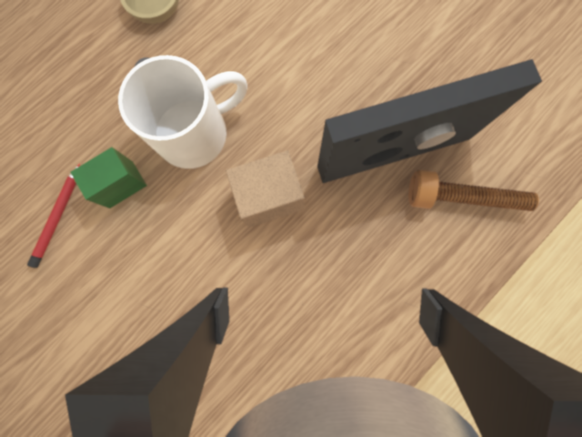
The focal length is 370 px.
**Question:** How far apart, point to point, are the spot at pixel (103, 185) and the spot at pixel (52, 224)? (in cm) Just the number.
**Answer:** 8.7

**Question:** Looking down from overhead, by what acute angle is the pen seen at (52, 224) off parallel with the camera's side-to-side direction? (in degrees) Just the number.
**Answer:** 70

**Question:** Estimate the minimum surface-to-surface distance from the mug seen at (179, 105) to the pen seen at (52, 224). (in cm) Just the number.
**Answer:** 8.3

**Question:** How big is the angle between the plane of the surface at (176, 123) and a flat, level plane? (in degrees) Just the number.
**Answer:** 0

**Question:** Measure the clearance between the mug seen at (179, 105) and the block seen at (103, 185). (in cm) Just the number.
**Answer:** 3.0

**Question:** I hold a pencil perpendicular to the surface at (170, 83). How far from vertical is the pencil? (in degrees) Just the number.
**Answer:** 90

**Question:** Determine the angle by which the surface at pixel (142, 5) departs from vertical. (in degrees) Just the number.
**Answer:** 90

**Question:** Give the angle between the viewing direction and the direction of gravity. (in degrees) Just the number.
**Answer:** 9

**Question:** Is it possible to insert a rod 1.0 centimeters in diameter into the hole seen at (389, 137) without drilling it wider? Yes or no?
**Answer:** yes

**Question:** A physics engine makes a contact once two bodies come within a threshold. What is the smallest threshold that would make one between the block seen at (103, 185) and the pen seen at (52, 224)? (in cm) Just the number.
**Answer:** 1.8

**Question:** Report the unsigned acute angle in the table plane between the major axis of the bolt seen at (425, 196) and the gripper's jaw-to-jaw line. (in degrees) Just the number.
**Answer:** 7

